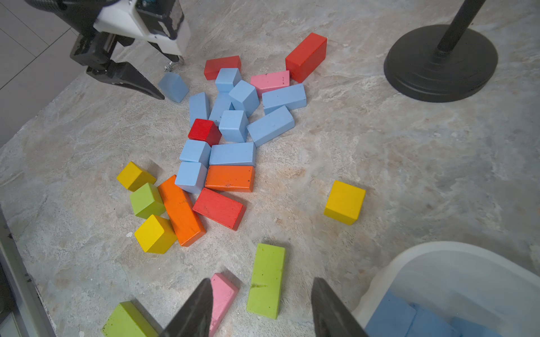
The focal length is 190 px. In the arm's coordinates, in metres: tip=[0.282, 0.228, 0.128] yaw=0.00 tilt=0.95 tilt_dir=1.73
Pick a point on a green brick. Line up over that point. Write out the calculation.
Green brick: at (267, 280)
Spot straight below the gripper: (286, 283)
Offset right in the image: about -0.017 m
Offset up in the image: about 0.003 m
Image right, in the arm's axes = (cos(yaw), sin(yaw)) = (cos(0.00), sin(0.00)) = (1.000, 0.000)
Image up, in the arm's axes = (-sin(yaw), cos(yaw)) = (0.000, 1.000)
Move = offset right * image right + offset up * image up = -0.017 * (1.000, 0.000) + 0.003 * (0.000, 1.000) = (-0.017, 0.003) m
New position = tip + move = (0.282, 0.228) + (-0.017, 0.003) = (0.265, 0.231) m
Distance to move = sqrt((-0.017)^2 + 0.003^2) = 0.017 m
Already lined up (within 0.02 m)? 0.017 < 0.02, so yes
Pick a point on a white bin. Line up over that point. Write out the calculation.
White bin: at (438, 248)
Spot straight below the gripper: (286, 283)
Offset right in the image: about 0.110 m
Offset up in the image: about 0.021 m
Image right, in the arm's axes = (cos(yaw), sin(yaw)) = (cos(0.00), sin(0.00)) = (1.000, 0.000)
Image up, in the arm's axes = (-sin(yaw), cos(yaw)) = (0.000, 1.000)
Move = offset right * image right + offset up * image up = 0.110 * (1.000, 0.000) + 0.021 * (0.000, 1.000) = (0.110, 0.021) m
New position = tip + move = (0.282, 0.228) + (0.110, 0.021) = (0.392, 0.249) m
Distance to move = sqrt(0.110^2 + 0.021^2) = 0.112 m
Already lined up (within 0.02 m)? 0.112 >= 0.02, so no
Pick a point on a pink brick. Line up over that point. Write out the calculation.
Pink brick: at (224, 297)
Spot straight below the gripper: (286, 283)
Offset right in the image: about -0.063 m
Offset up in the image: about -0.012 m
Image right, in the arm's axes = (cos(yaw), sin(yaw)) = (cos(0.00), sin(0.00)) = (1.000, 0.000)
Image up, in the arm's axes = (-sin(yaw), cos(yaw)) = (0.000, 1.000)
Move = offset right * image right + offset up * image up = -0.063 * (1.000, 0.000) + (-0.012) * (0.000, 1.000) = (-0.063, -0.012) m
New position = tip + move = (0.282, 0.228) + (-0.063, -0.012) = (0.219, 0.216) m
Distance to move = sqrt((-0.063)^2 + (-0.012)^2) = 0.064 m
Already lined up (within 0.02 m)? 0.064 >= 0.02, so no
